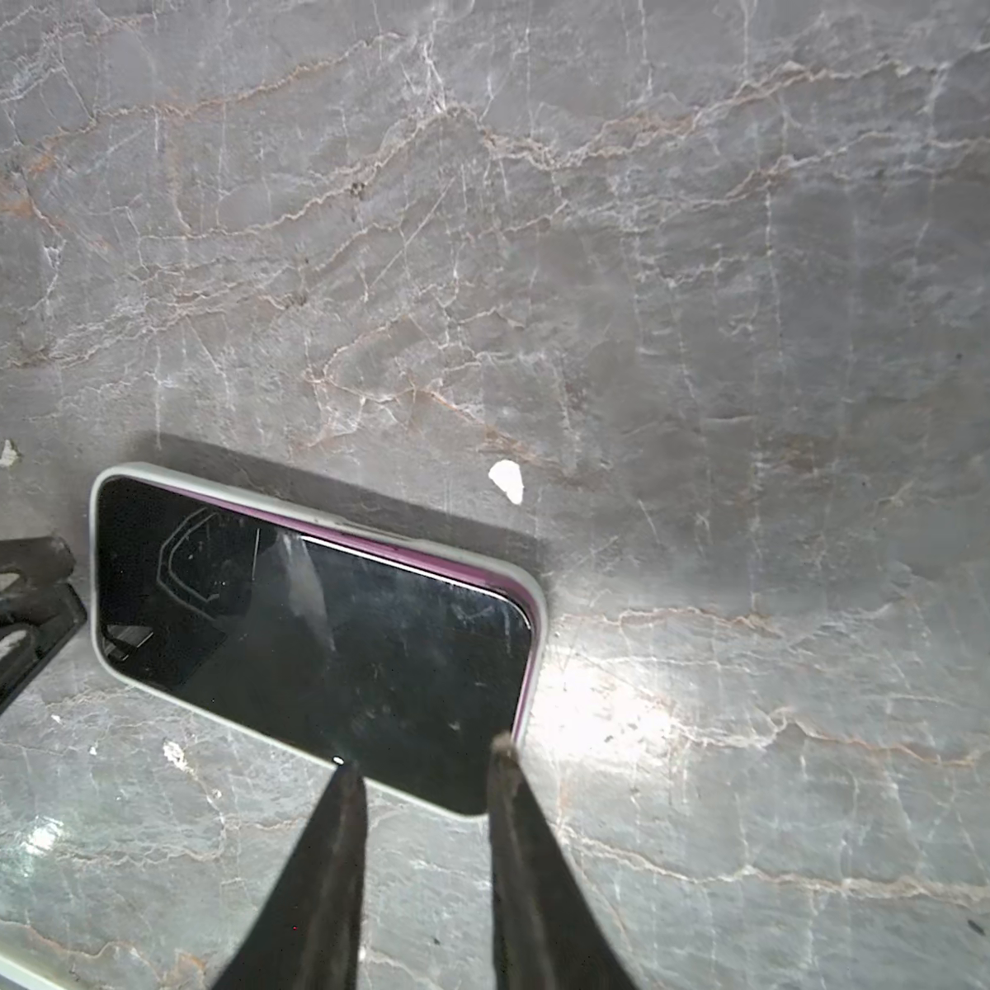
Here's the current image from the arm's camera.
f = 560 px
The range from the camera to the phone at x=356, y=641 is 17 centimeters.
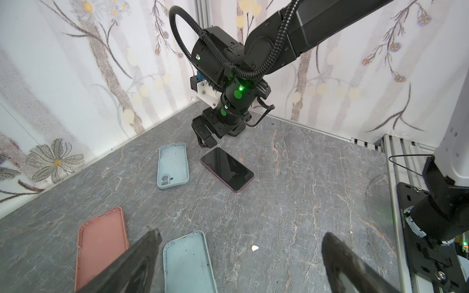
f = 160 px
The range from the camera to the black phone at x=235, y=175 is 42 centimeters.
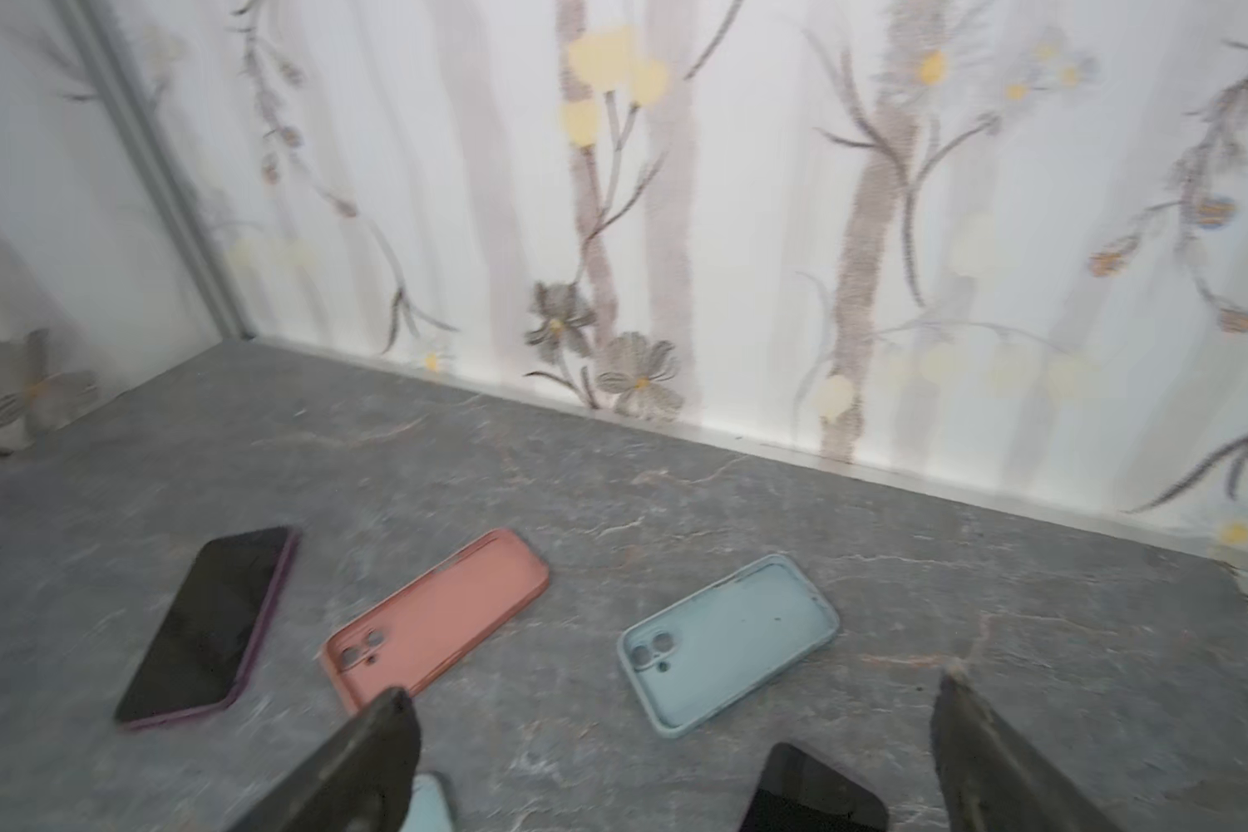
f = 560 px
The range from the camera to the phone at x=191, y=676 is 38 centimeters.
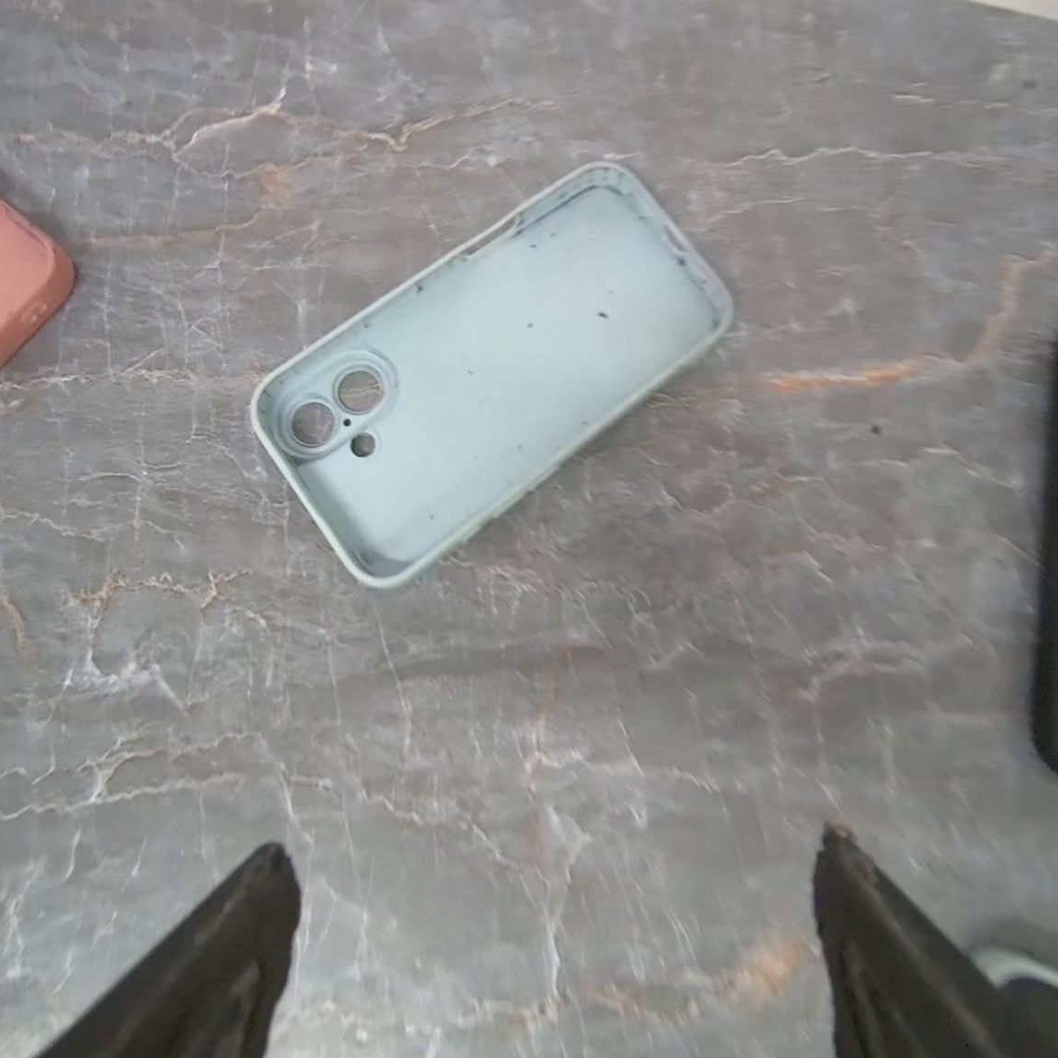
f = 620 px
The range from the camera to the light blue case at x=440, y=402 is 20 centimeters.
